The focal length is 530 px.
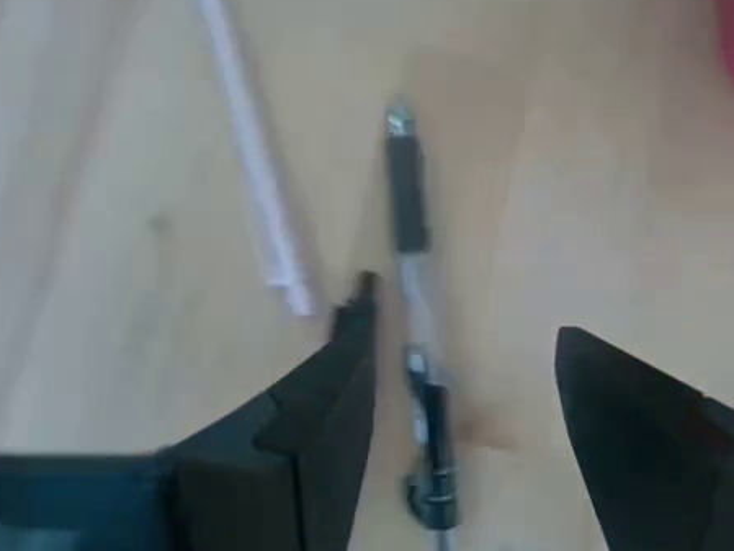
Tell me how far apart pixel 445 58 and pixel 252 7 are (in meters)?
0.07

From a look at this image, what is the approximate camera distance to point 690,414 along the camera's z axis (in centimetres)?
6.3

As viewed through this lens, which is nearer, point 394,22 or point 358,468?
point 358,468

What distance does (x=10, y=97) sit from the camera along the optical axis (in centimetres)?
18.7

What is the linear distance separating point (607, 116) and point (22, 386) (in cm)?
21.0

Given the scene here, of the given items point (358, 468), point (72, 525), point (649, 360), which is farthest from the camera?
point (649, 360)

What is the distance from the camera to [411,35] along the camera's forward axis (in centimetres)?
18.5

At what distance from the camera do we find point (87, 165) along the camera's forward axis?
0.18 meters

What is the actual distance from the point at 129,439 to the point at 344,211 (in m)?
0.10

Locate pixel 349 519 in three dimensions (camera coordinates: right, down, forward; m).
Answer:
(-0.003, 0.039, 0.086)

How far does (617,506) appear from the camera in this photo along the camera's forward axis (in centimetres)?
7.6

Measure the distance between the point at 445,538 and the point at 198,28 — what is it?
7.37 inches

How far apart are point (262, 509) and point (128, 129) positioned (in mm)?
164

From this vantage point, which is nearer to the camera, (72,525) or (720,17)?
(72,525)

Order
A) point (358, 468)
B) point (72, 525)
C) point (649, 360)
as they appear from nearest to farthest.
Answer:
1. point (72, 525)
2. point (358, 468)
3. point (649, 360)

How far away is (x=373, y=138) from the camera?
0.18 m

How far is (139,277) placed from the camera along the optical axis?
176 mm

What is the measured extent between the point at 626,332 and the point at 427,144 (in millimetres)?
91

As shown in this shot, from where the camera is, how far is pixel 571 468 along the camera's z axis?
0.16 m

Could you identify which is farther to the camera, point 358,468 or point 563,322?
point 563,322

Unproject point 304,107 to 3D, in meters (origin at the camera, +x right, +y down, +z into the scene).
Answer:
(-0.021, -0.058, 0.182)

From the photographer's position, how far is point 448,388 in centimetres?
16.6

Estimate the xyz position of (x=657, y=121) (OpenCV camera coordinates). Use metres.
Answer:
(0.103, -0.054, 0.176)
